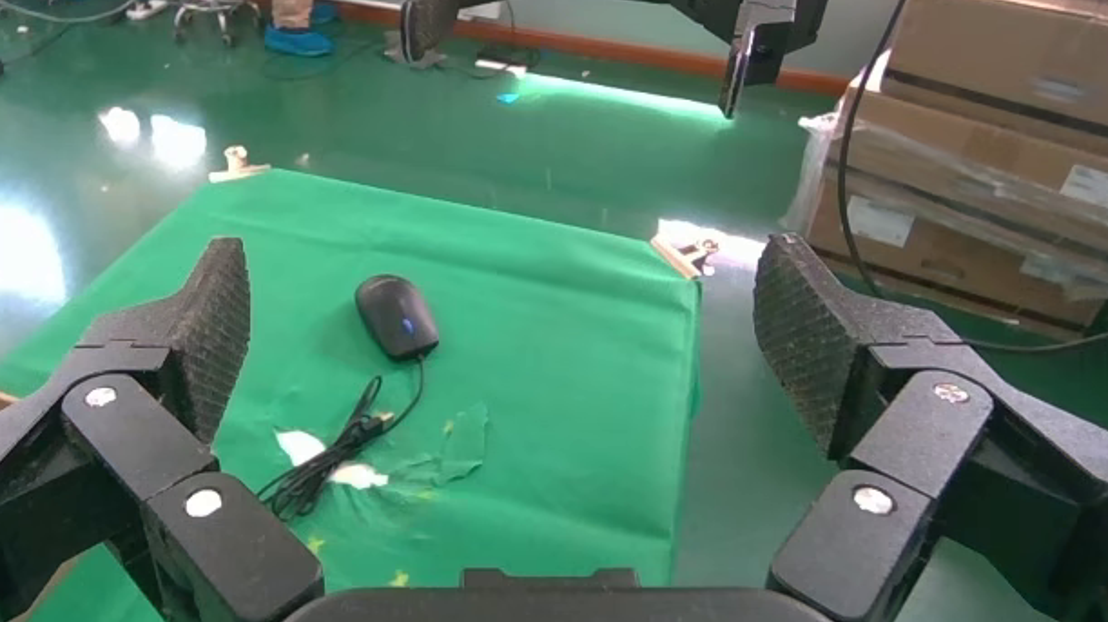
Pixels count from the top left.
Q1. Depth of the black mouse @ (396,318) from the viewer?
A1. approx. 73.6 centimetres

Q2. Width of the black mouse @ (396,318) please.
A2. approx. 6.1 centimetres

